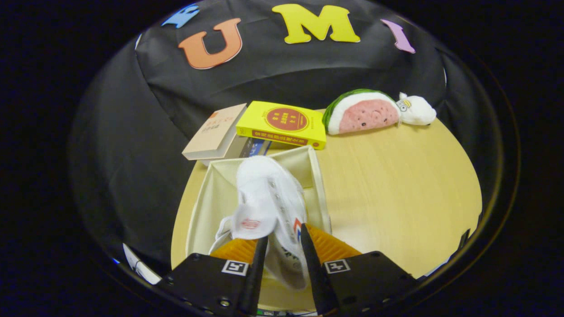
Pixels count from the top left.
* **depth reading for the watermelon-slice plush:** 0.37 metres
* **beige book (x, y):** (214, 132)
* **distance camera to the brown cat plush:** not in this picture
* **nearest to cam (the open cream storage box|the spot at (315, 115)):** the open cream storage box
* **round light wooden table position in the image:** (399, 191)
